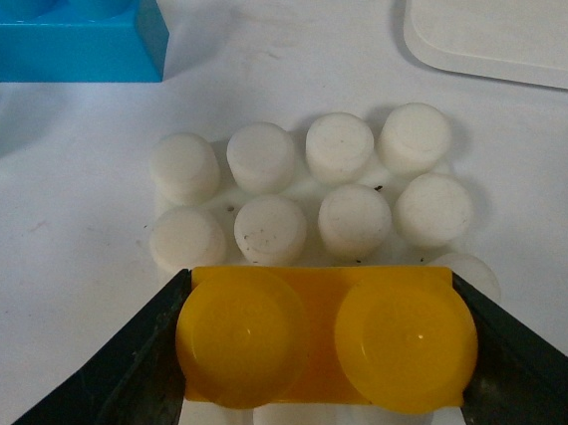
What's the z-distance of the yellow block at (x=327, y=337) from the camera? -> 0.084 metres
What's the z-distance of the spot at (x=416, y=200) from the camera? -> 0.148 metres
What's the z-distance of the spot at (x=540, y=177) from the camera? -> 0.175 metres
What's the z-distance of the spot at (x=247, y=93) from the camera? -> 0.191 metres
